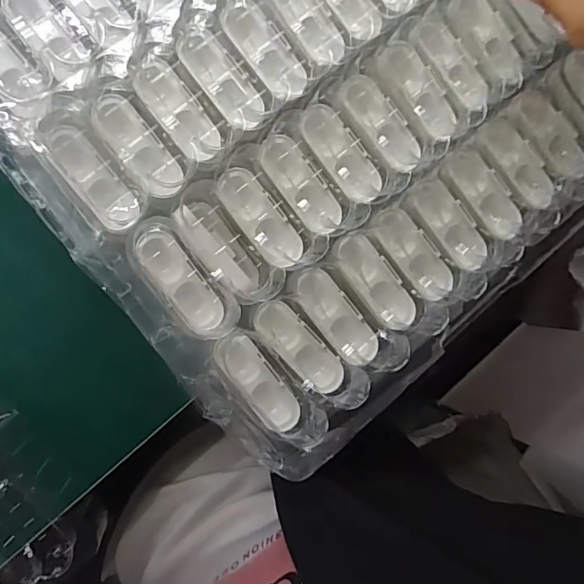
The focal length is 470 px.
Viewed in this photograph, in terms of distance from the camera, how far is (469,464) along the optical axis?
73.8 centimetres

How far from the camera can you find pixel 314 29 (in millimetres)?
277

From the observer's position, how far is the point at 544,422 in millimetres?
865

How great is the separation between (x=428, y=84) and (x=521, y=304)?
104.6 cm

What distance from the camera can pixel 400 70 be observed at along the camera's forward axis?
0.298 m

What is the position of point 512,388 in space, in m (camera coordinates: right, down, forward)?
(0.418, 0.189, 1.002)

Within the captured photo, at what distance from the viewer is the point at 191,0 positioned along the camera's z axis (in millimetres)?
262

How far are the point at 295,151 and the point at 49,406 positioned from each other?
0.779ft

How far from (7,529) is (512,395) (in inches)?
35.91

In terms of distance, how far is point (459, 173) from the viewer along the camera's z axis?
0.313 metres

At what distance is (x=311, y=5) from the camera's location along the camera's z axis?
278 millimetres

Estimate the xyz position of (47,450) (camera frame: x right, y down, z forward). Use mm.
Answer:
(-169, 109, 304)

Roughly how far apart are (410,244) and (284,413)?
5.06 inches

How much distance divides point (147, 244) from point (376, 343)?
5.79 inches

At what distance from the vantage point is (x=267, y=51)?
271 millimetres

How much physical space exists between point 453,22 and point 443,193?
0.112 meters

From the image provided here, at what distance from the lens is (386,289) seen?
30.2cm

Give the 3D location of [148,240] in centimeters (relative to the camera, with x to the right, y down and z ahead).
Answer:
(-8.2, -2.9, 25.5)
